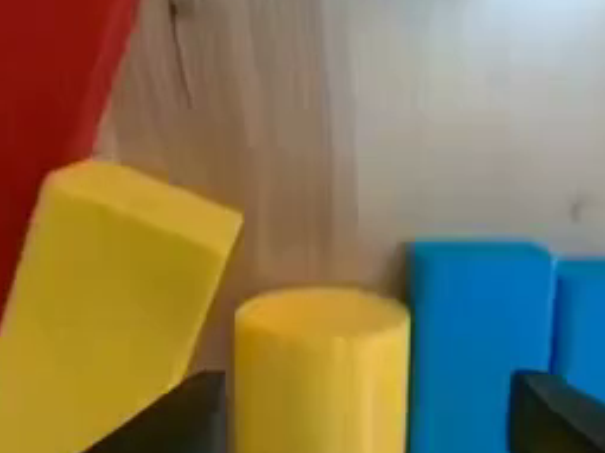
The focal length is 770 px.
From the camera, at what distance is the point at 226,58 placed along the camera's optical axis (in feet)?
0.448

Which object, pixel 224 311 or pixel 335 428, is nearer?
pixel 335 428

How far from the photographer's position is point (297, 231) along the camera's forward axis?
0.469 ft

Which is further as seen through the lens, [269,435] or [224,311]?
[224,311]

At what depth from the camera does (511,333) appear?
0.130 m

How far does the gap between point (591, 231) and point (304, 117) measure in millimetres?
57

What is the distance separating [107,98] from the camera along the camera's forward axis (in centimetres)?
13.1

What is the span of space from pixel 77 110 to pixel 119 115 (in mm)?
16

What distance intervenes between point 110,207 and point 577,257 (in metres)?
0.085

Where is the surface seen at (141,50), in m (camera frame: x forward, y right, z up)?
(0.136, -0.028, 0.031)

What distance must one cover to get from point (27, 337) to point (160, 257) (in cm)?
2.5

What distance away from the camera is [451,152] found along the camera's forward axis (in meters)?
0.140

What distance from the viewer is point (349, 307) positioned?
13.2 cm

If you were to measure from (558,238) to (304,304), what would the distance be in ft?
0.162

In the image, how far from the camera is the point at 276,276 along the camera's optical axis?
145mm

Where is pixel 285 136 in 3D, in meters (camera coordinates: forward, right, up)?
(0.139, -0.003, 0.016)

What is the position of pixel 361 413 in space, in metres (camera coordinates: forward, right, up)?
(0.121, 0.009, -0.030)

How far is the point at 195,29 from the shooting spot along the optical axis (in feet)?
0.445

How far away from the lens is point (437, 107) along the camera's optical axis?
0.138 meters
